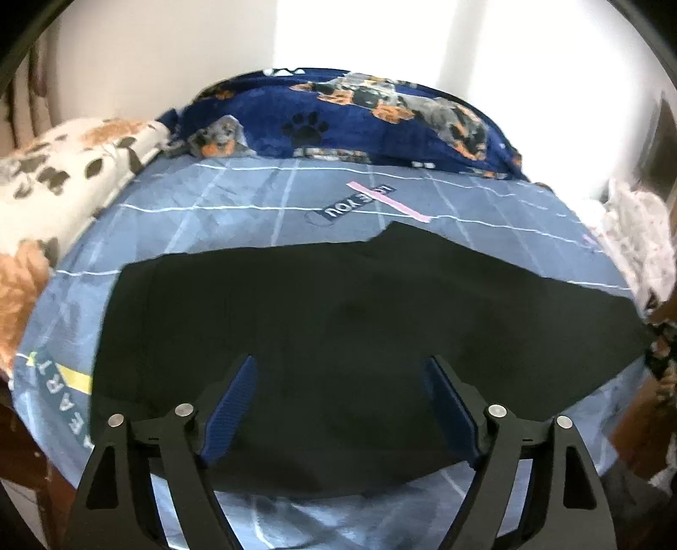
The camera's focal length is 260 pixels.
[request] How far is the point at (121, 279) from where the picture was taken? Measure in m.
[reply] Approx. 0.155 m
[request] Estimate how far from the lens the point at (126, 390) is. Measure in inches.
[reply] Approx. 4.6 in
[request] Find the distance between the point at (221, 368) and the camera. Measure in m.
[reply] Approx. 0.150 m
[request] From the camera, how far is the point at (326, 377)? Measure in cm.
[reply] Approx. 16.5 cm
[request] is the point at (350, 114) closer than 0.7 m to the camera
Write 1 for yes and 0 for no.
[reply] 1
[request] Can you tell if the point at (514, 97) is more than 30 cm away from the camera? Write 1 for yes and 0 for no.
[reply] 1
